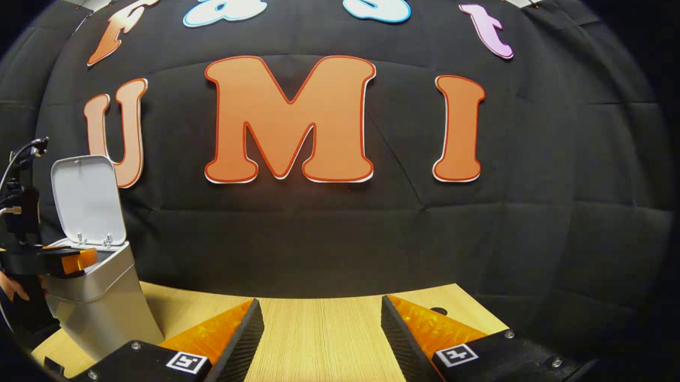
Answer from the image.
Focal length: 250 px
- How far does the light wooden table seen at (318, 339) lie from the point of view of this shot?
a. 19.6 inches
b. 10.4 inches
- a. 19.6 inches
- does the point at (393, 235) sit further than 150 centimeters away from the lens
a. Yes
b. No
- b. No
